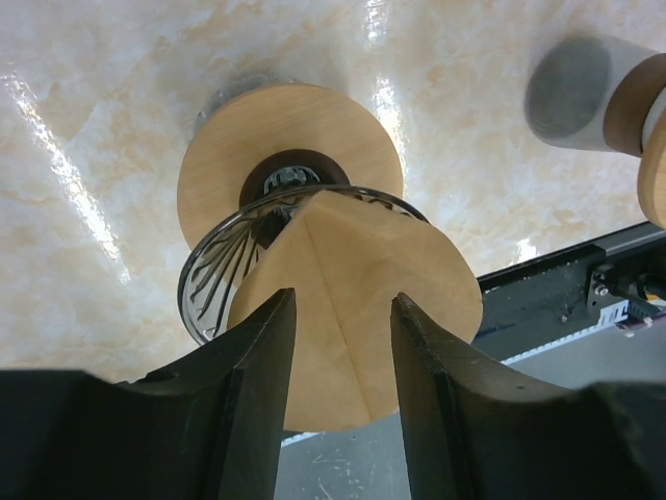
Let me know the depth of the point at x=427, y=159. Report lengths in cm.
34.4 cm
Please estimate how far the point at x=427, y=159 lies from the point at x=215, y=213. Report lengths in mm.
202 mm
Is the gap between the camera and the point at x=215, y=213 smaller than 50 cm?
yes
